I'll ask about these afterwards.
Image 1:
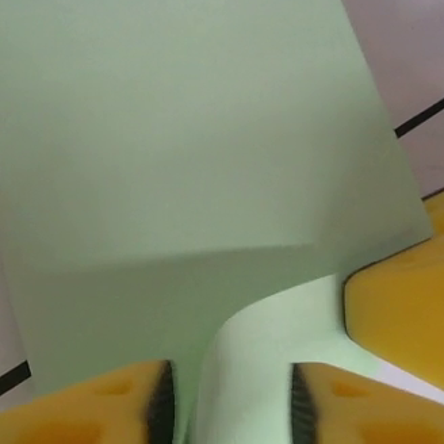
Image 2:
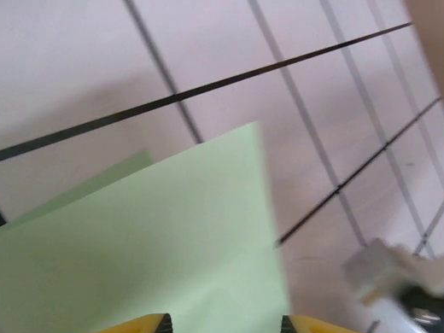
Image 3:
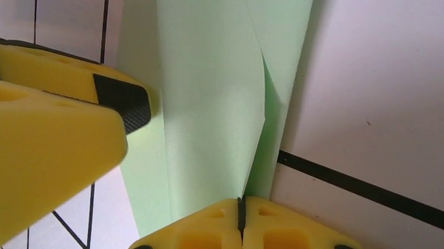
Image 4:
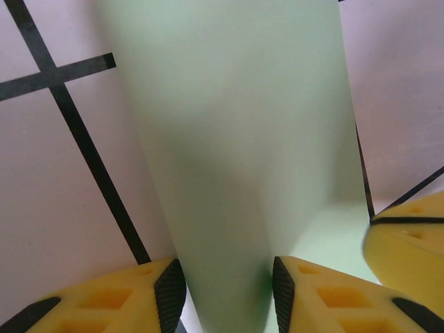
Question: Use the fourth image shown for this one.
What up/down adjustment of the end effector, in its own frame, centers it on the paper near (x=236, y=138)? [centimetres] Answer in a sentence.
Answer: Looking through the wrist camera, the vertical separation between the gripper's forward line and the paper near (x=236, y=138) is 4.0 cm up.

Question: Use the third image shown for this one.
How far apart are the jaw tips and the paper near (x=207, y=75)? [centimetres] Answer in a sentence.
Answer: The distance from the fingertips to the paper near (x=207, y=75) is 4.8 cm.

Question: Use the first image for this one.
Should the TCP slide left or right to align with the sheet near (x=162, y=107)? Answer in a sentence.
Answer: With respect to the fingers, the sheet near (x=162, y=107) is located on the left.

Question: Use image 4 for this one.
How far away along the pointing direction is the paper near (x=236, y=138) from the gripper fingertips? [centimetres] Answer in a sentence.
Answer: The paper near (x=236, y=138) lies ahead of the gripper tips, along the gripper axis, by 1.8 cm.

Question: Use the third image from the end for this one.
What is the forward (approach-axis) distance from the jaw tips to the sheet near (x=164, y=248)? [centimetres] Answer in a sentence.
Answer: Ignoring sideways offset, the sheet near (x=164, y=248) is ahead of the fingertips along the tool axis by 6.3 cm.

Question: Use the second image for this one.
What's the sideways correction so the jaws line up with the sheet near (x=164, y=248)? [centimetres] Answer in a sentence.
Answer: Measured sideways from the fingers, the position of the sheet near (x=164, y=248) is 2.9 cm to the left.

